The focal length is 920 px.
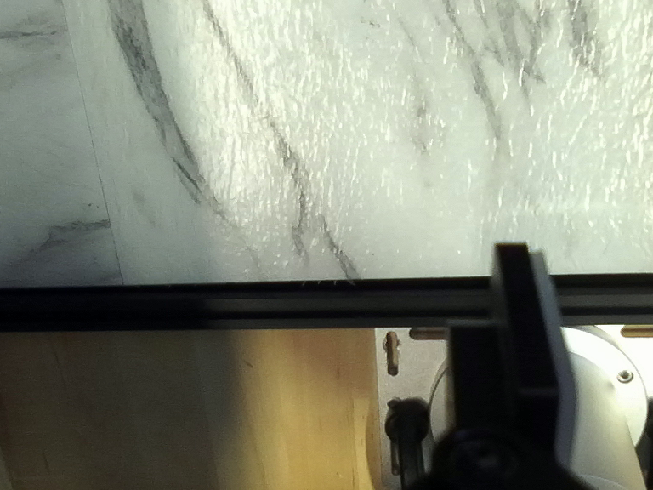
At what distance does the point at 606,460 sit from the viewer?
411 millimetres

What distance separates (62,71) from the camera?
18.22 inches

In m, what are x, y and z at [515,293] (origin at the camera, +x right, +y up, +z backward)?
(0.026, -0.007, -0.123)

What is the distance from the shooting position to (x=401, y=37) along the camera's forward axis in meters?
0.438

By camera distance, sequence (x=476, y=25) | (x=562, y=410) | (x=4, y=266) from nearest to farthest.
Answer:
(x=562, y=410), (x=476, y=25), (x=4, y=266)

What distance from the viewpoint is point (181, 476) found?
587 millimetres

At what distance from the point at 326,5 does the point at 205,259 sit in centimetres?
15.2

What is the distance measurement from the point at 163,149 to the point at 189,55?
0.168 ft

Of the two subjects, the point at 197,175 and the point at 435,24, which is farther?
the point at 197,175

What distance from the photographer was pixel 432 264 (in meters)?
0.491

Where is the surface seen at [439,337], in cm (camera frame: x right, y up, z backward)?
(6.4, -5.2, -51.6)

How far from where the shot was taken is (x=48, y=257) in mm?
512

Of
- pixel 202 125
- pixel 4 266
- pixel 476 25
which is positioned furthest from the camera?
pixel 4 266

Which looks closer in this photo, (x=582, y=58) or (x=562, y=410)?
(x=562, y=410)

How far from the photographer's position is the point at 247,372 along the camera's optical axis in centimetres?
54.5

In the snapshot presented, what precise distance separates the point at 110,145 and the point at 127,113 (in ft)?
0.066

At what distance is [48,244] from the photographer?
0.507 meters

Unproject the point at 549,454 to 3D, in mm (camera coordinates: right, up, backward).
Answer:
(25, -23, -99)

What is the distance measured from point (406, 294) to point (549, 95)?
13.0 cm

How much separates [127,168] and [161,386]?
5.62 inches

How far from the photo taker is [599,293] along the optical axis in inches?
19.24

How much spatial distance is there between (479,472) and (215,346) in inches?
17.70
